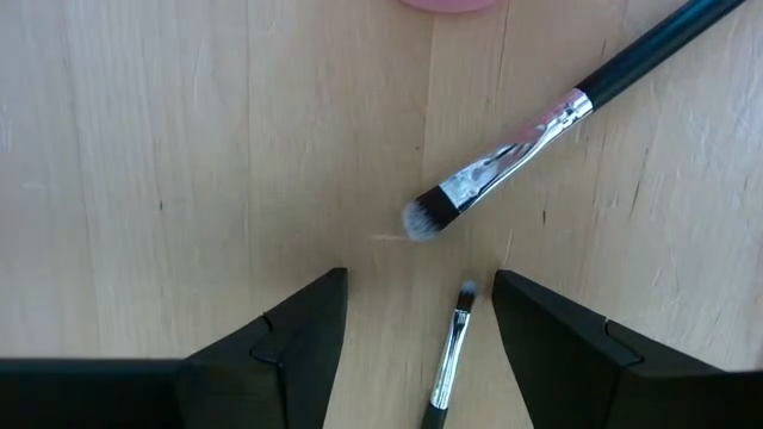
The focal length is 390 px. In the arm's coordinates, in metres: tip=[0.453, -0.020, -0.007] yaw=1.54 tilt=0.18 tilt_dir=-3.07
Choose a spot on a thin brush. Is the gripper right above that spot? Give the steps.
Thin brush: pixel (451, 350)
Where the gripper would land: (420, 285)
Gap right in the picture ≈ 0.009 m
Gap up in the picture ≈ -0.017 m
Picture right, in the arm's axes = (cos(yaw), sin(yaw)) = (cos(1.54), sin(1.54)) = (0.031, 1.000)
Picture up, in the arm's axes = (-sin(yaw), cos(yaw)) = (-1.000, 0.031)
Move = gap right × picture right + gap up × picture up = 0.009 × (0.031, 1.000) + (-0.017) × (-1.000, 0.031) = (0.017, 0.008) m
Target = tip + move = (0.453, -0.020) + (0.017, 0.008) = (0.470, -0.012) m
Length of the move = √(0.017² + 0.008²) = 0.019 m
Lined up (within 0.02 m)? 0.019 < 0.02, so yes
